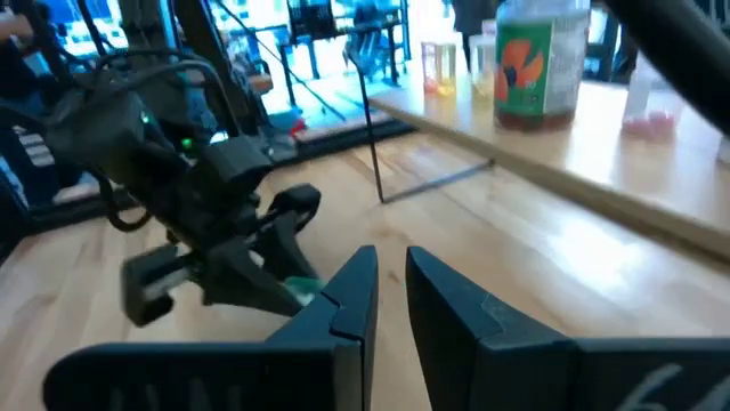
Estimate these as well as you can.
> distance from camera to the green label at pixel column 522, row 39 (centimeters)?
26.1 cm
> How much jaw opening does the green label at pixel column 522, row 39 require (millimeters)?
34 mm
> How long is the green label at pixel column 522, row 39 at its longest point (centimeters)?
6.4 cm
